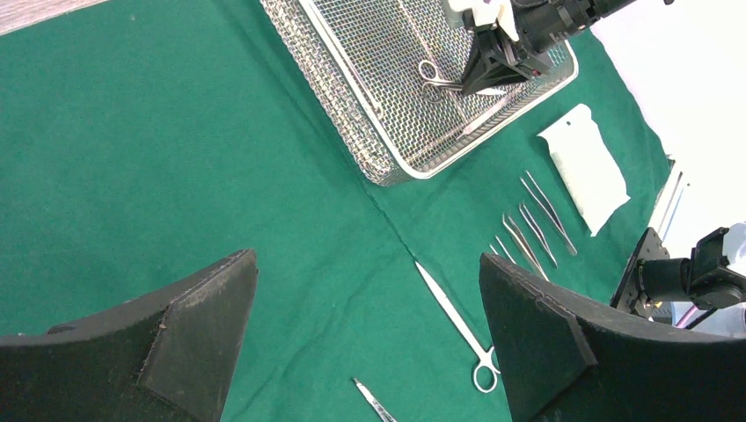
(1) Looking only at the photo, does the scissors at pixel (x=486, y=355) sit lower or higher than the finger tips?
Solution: lower
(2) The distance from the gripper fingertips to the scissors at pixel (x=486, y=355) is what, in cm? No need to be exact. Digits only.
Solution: 31
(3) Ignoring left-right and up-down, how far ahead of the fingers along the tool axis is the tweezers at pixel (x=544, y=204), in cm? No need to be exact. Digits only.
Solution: 25
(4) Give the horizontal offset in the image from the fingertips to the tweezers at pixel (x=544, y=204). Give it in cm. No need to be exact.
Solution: right by 23
